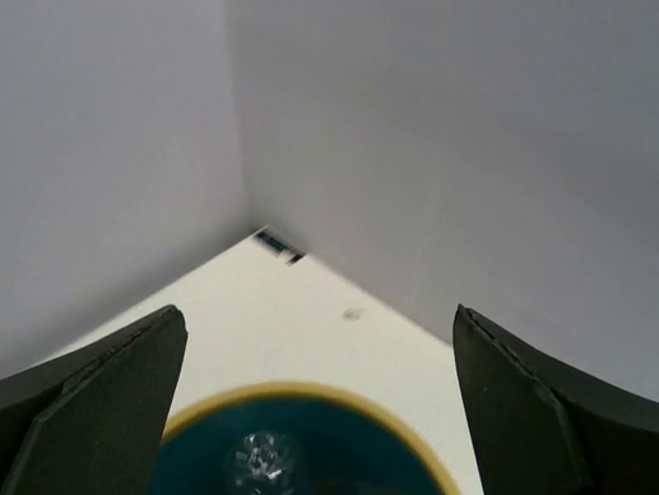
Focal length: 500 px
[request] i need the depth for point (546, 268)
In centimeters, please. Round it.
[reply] 57 centimeters from the camera.
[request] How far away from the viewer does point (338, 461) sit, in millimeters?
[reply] It's about 401 millimeters away.
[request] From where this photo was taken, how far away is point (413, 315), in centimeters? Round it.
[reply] Roughly 77 centimeters from the viewpoint.
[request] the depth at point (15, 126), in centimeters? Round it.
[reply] About 60 centimeters from the camera.
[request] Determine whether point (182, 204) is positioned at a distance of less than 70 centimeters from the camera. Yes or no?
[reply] No
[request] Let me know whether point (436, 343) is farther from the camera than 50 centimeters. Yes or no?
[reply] Yes
